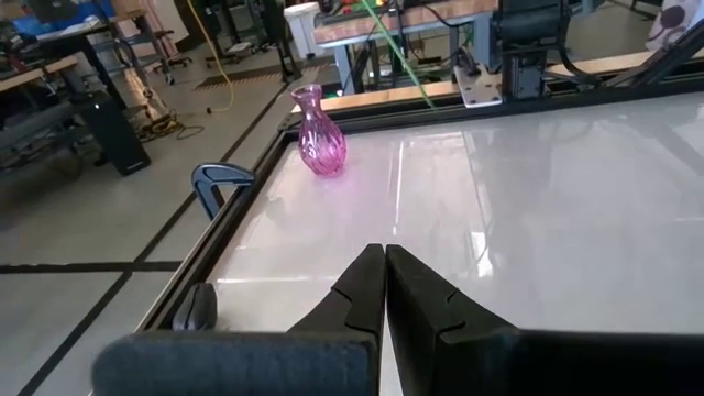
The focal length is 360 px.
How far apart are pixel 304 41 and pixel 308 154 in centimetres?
442.3

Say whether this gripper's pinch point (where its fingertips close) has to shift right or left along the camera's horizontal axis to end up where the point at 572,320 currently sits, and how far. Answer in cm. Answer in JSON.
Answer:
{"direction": "right", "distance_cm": 14.1}

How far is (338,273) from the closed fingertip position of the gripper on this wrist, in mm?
223

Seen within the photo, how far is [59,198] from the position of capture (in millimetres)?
2735

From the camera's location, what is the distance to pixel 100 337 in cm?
148.6

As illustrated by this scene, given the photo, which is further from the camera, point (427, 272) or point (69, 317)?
point (69, 317)

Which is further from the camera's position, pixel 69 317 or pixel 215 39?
pixel 215 39

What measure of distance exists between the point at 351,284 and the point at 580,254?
28.1cm

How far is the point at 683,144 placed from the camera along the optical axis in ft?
1.22

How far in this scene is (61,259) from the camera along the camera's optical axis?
6.721 ft

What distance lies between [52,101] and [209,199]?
355.1 cm

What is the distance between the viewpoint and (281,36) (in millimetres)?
4284

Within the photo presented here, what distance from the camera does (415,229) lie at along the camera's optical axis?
0.35m

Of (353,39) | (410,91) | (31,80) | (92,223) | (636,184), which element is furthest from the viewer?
(31,80)

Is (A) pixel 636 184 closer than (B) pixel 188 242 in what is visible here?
Yes

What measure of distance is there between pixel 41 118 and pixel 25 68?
404mm

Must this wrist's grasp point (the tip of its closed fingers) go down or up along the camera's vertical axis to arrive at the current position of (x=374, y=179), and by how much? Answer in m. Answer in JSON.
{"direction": "up", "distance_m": 0.045}

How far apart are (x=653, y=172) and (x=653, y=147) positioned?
1.90 inches

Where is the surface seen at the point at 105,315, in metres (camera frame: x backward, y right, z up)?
(-1.585, -1.120, -0.513)

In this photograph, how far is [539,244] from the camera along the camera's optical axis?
30.4 centimetres

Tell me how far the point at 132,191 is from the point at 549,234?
2893mm

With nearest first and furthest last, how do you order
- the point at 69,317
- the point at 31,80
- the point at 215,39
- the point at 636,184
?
the point at 636,184
the point at 69,317
the point at 31,80
the point at 215,39

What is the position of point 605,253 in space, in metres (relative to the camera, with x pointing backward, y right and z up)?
(-0.282, 0.201, -0.042)

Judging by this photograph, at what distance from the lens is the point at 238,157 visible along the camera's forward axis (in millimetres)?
2662

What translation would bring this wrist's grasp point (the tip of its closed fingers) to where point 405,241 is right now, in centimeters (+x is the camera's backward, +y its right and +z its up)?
(-23.2, 3.9, -2.0)

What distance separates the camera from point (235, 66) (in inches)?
199.19

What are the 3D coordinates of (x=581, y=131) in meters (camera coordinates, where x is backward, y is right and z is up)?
(-0.430, 0.276, 0.085)
